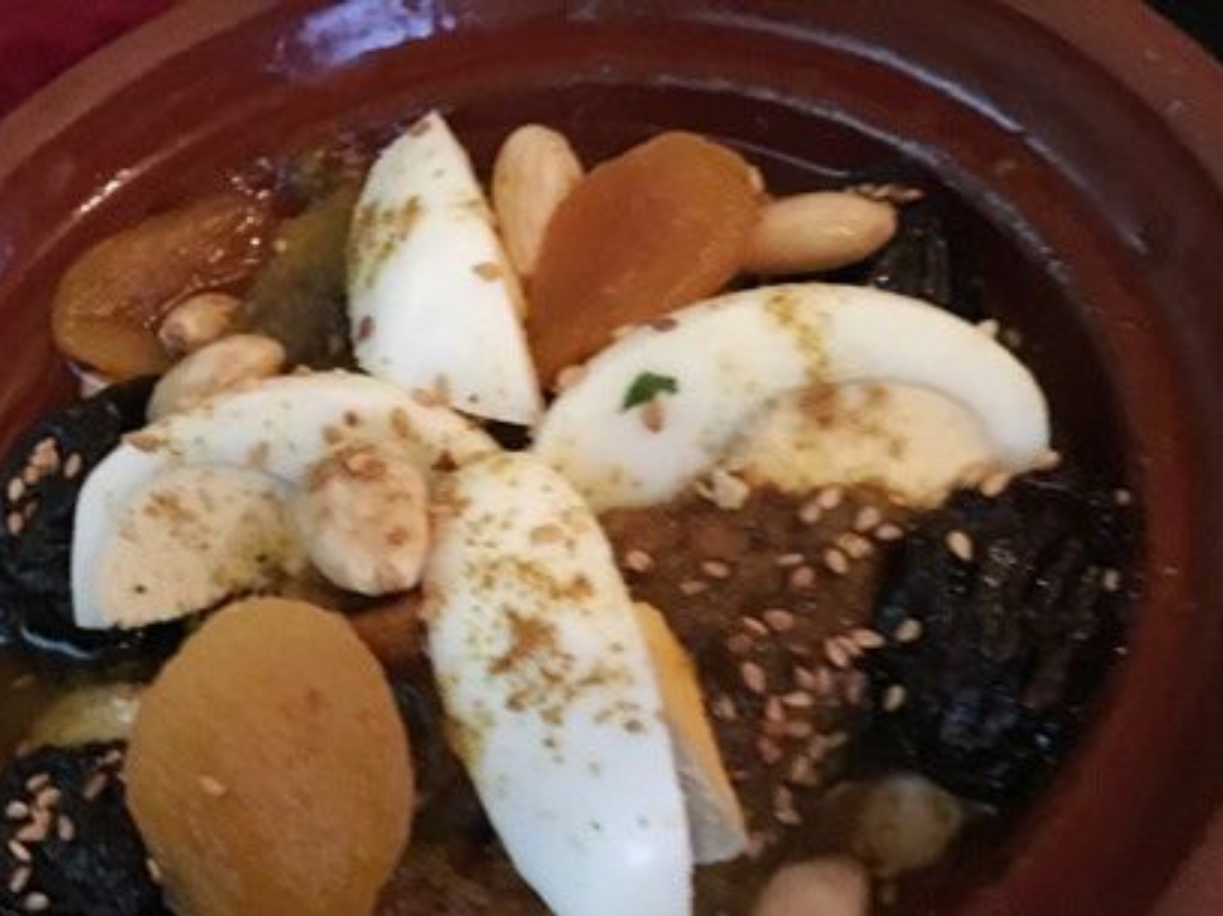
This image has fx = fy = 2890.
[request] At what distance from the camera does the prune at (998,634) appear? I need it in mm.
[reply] 290mm.
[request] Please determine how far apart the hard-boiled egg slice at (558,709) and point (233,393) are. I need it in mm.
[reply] 58mm.
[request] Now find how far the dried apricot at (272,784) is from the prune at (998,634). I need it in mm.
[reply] 74mm.
